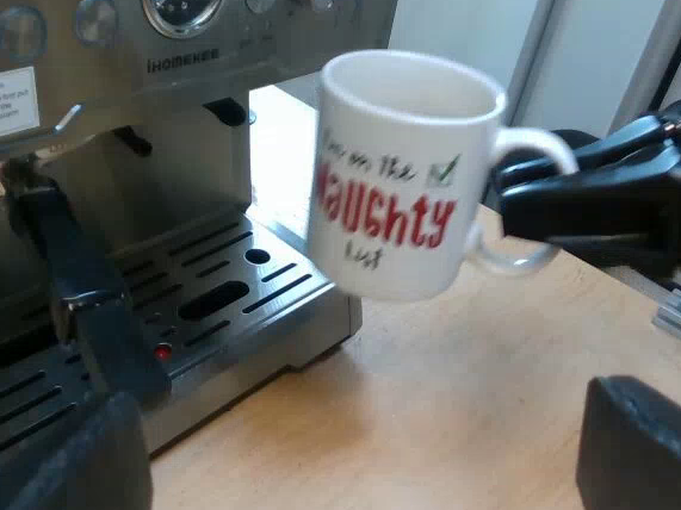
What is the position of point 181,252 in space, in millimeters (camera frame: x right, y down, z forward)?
(-113, -2, 517)

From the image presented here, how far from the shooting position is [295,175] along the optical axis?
2.416ft

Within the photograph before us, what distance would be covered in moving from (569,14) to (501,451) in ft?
3.234

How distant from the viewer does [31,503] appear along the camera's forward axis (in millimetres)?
82

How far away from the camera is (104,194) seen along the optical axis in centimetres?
46.7

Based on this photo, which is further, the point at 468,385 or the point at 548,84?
the point at 548,84

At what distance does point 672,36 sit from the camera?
117.1cm

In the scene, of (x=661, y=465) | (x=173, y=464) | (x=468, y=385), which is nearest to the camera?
(x=661, y=465)

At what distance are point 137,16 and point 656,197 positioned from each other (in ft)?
0.711

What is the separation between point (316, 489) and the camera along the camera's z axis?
44.6 centimetres

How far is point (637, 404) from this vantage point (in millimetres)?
102

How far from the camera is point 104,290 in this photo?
10.59 inches

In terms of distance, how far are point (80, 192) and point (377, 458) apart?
25.4cm

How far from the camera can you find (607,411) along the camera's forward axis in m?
0.107

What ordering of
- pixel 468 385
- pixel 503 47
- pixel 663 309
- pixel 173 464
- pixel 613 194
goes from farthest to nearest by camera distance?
pixel 503 47, pixel 663 309, pixel 468 385, pixel 173 464, pixel 613 194

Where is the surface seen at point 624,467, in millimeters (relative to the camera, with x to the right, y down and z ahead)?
(40, 30, 102)

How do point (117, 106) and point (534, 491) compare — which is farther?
point (534, 491)

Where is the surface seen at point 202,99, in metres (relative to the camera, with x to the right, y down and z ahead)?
(-0.064, -0.072, 0.337)

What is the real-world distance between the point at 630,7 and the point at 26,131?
1.148m

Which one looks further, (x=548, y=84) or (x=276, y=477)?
(x=548, y=84)

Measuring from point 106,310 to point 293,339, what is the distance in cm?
23.4

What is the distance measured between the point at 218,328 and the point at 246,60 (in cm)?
18.6

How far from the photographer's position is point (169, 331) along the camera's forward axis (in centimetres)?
45.7
